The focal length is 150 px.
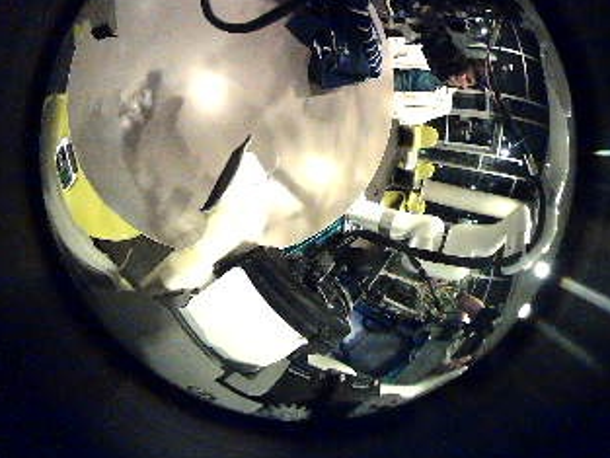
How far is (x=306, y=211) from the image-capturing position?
30.0cm

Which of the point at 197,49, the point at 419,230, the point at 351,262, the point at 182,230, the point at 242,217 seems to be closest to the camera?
the point at 197,49

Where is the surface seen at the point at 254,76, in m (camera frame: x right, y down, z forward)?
(-0.071, -0.180, 0.110)

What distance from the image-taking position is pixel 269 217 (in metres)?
0.249

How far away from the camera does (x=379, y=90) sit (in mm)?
280

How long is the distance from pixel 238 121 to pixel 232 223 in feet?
0.465

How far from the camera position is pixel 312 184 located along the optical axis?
0.275m

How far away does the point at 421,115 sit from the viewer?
55.2 centimetres

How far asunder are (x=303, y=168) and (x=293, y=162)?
0.025 metres

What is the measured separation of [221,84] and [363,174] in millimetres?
403

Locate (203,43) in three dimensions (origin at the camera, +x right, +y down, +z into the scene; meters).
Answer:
(-0.127, -0.181, 0.050)

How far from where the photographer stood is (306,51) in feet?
0.381

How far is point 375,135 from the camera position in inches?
13.98

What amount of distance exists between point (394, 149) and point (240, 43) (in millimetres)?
3152

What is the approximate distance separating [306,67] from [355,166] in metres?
0.268

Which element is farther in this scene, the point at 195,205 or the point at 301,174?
the point at 301,174

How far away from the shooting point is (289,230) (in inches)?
11.60

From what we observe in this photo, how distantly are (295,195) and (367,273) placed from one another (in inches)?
13.33

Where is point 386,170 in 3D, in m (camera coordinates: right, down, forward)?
(1.538, -0.948, 2.382)

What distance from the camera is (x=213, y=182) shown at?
0.164 metres

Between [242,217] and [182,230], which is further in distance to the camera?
[242,217]

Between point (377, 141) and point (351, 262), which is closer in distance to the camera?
point (377, 141)

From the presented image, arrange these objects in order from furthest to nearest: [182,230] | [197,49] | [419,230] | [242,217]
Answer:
[419,230], [242,217], [182,230], [197,49]
